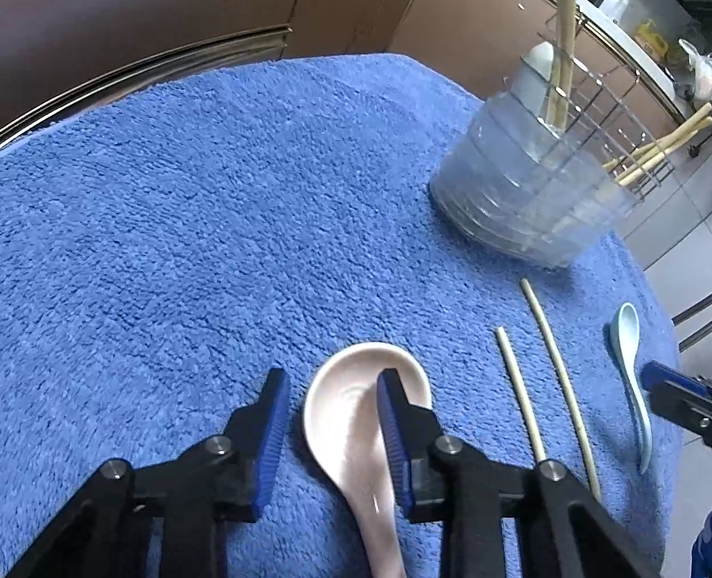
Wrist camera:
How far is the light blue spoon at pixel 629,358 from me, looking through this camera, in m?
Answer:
0.235 metres
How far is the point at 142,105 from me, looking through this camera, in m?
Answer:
0.174 metres
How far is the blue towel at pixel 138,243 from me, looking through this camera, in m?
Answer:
0.130 metres
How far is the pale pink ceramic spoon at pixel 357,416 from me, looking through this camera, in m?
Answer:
0.118 metres
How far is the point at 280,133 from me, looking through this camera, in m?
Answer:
0.207 metres
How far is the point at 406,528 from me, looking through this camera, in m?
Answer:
0.115 metres
